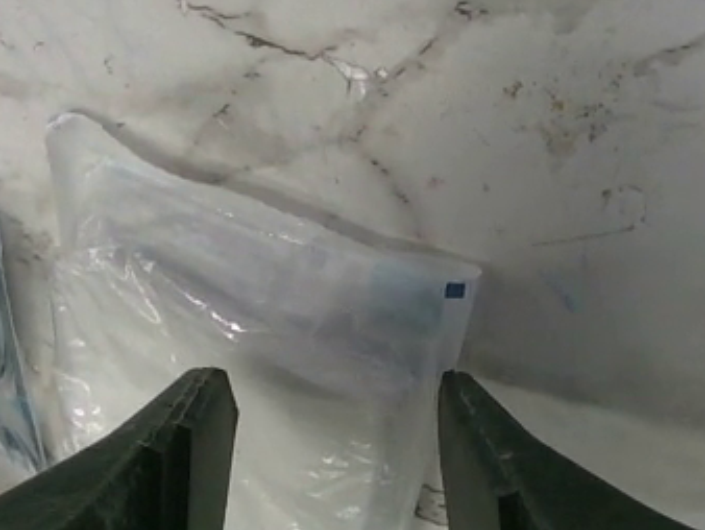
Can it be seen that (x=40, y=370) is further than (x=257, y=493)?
Yes

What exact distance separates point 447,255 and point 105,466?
71 mm

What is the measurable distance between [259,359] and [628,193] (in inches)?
3.02

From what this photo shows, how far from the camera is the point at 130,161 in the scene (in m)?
0.165

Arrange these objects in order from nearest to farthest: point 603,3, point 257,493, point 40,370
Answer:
point 603,3
point 257,493
point 40,370

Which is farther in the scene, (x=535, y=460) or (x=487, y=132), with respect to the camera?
(x=487, y=132)

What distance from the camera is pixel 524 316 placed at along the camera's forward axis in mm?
144

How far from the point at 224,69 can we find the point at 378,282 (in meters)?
0.047

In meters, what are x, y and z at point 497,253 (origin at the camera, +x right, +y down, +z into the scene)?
(0.025, -0.002, 0.141)

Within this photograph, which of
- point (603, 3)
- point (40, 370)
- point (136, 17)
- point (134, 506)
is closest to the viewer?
point (134, 506)

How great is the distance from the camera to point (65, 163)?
0.569 feet

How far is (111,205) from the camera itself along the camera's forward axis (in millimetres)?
173

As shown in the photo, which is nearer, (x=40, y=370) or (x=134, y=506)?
(x=134, y=506)

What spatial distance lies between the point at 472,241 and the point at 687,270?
3.5cm

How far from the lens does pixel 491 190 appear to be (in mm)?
135

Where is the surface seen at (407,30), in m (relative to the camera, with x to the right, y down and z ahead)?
(0.009, -0.036, 0.127)

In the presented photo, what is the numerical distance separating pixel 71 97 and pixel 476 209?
8.4 centimetres

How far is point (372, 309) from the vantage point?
157 millimetres

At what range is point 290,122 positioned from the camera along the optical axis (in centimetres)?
14.5

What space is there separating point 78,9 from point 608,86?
9.6 cm

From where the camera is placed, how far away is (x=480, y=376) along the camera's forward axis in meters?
0.156

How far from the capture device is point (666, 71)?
0.114m

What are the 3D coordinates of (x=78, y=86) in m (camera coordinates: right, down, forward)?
(-0.054, -0.035, 0.162)
